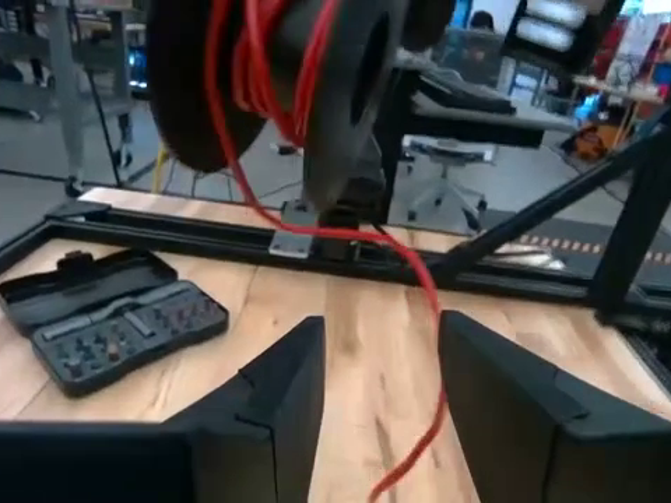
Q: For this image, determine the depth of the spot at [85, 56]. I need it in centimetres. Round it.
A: In this image, the depth of the spot at [85, 56] is roughly 281 cm.
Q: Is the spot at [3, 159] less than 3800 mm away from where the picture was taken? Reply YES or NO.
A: YES.
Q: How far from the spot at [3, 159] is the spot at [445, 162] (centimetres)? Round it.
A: distance from the spot at [445, 162] to the spot at [3, 159] is roughly 276 cm
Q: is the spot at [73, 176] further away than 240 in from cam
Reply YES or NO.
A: NO.
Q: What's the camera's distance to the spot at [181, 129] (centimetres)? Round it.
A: The estimated depth of the spot at [181, 129] from the camera is 10 cm.
